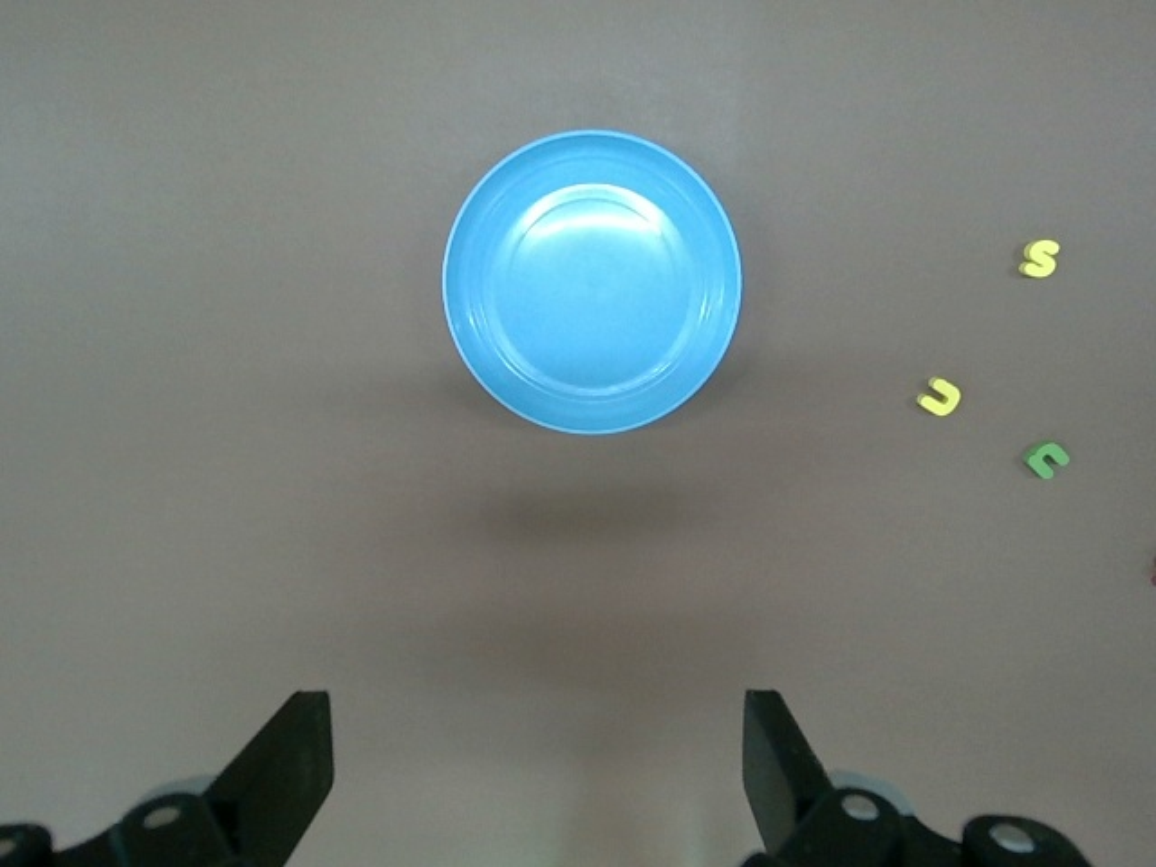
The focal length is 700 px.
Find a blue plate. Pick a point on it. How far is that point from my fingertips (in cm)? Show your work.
Where the fingertips would meet: at (539, 706), depth ~ 16.4 cm
Blue plate: at (591, 271), depth ~ 48.0 cm
Forward = object depth - fingertip depth = 48.0 - 16.4 = 31.6 cm
Right of the fingertips ~ 1.6 cm
Down from the fingertips ~ -17.9 cm
Total distance = sqrt(forward**2 + right**2 + down**2) = sqrt(31.6**2 + 1.6**2 + (-17.9)**2) = 36.4 cm
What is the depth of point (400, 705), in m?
0.581
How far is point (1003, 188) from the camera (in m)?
0.462
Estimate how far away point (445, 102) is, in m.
0.458
